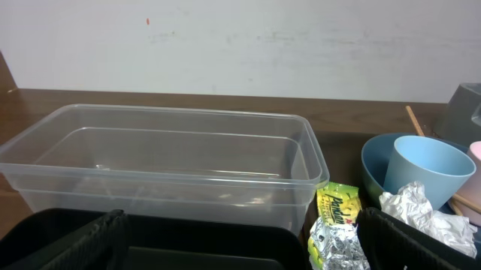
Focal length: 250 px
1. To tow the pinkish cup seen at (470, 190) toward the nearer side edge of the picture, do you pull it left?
No
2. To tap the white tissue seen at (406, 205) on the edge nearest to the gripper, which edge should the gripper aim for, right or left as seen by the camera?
Left
